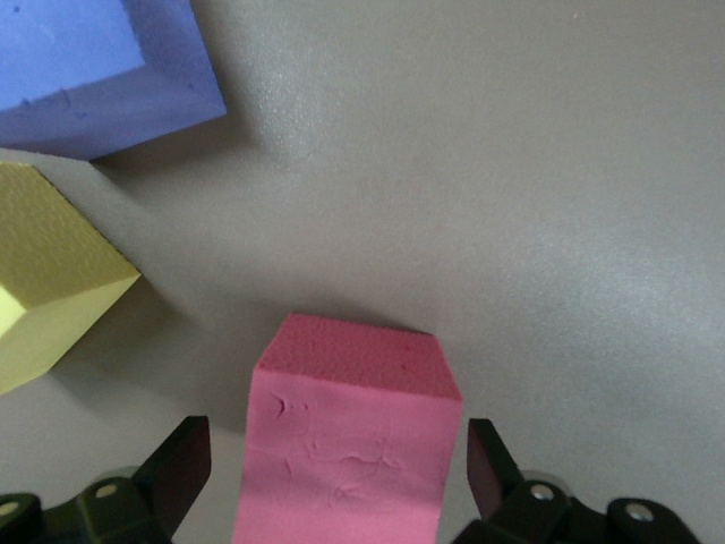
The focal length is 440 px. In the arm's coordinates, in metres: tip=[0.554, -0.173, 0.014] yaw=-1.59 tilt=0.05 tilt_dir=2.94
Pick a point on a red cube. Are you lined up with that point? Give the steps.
Red cube: at (347, 449)
Going straight down, the gripper lands at: (338, 442)
Gap right in the image ≈ 0.007 m
Gap up in the image ≈ 0.020 m
Image right, in the arm's axes = (cos(yaw), sin(yaw)) = (cos(-1.59), sin(-1.59)) = (-0.019, -1.000)
Image up, in the arm's axes = (-sin(yaw), cos(yaw)) = (1.000, -0.019)
Move = gap right · image right + gap up · image up = 0.007 · (-0.019, -1.000) + 0.020 · (1.000, -0.019) = (0.020, -0.007) m
Target = tip + move = (0.554, -0.173) + (0.020, -0.007) = (0.574, -0.180) m
Length of the move = √(0.020² + (-0.007)²) = 0.021 m
Lined up (within 0.02 m)? 0.021 ≥ 0.02, so no
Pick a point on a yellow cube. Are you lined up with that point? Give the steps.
Yellow cube: at (52, 279)
Going straight down, the gripper lands at: (338, 442)
Gap right in the image ≈ -0.084 m
Gap up in the image ≈ 0.066 m
Image right, in the arm's axes = (cos(yaw), sin(yaw)) = (cos(-1.59), sin(-1.59)) = (-0.019, -1.000)
Image up, in the arm's axes = (-sin(yaw), cos(yaw)) = (1.000, -0.019)
Move = gap right · image right + gap up · image up = -0.084 · (-0.019, -1.000) + 0.066 · (1.000, -0.019) = (0.068, 0.083) m
Target = tip + move = (0.554, -0.173) + (0.068, 0.083) = (0.622, -0.090) m
Length of the move = √(0.068² + 0.083²) = 0.107 m
Lined up (within 0.02 m)? 0.107 ≥ 0.02, so no
